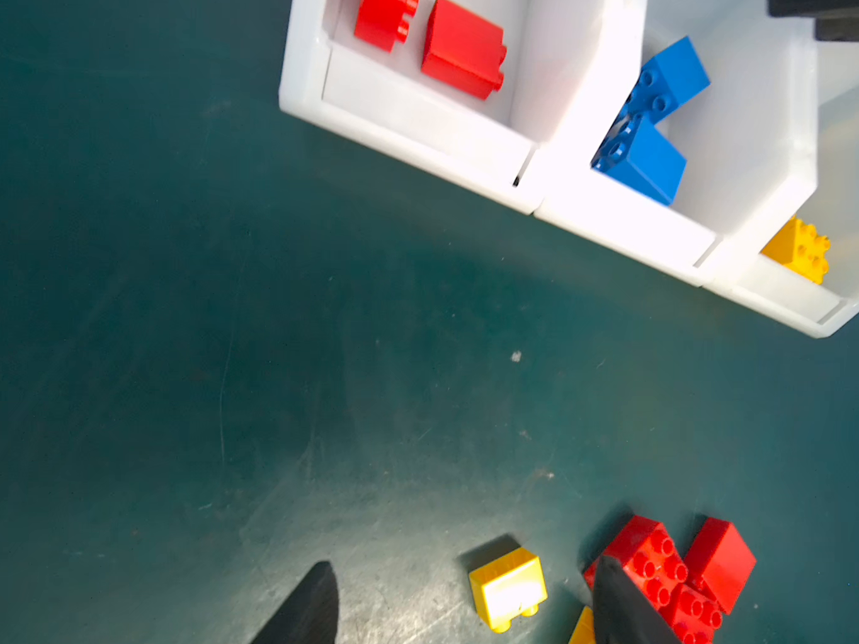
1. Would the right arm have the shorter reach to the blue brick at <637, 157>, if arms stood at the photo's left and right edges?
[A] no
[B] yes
B
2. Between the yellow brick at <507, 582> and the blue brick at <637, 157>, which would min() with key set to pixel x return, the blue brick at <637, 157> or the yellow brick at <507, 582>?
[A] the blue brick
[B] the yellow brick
B
